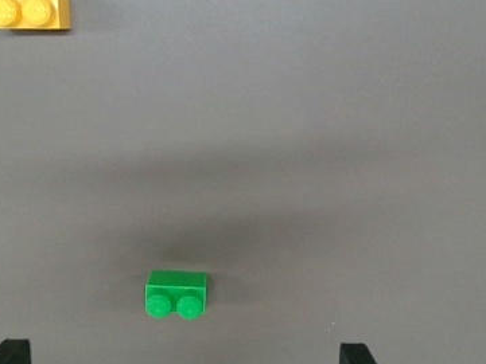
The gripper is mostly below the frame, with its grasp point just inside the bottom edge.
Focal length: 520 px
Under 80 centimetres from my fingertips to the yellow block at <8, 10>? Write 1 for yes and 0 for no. 1
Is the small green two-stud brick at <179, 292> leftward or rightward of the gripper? Left
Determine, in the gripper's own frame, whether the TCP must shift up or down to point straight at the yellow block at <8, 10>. Up
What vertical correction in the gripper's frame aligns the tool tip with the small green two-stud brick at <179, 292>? Down by 11.0 centimetres
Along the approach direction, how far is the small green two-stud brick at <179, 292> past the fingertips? Around 36.4 centimetres
